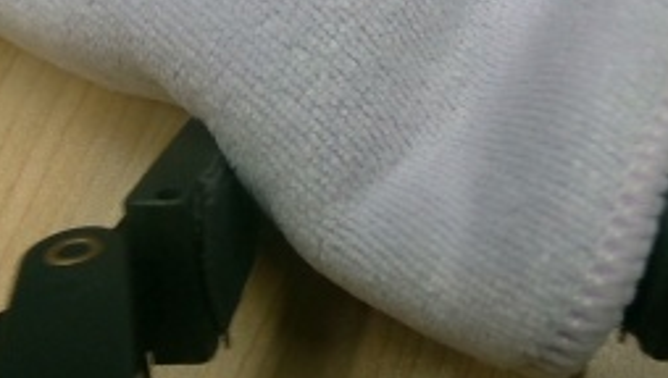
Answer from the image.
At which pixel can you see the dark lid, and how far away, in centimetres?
not found
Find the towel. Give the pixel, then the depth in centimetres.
x=406, y=35, 8 centimetres
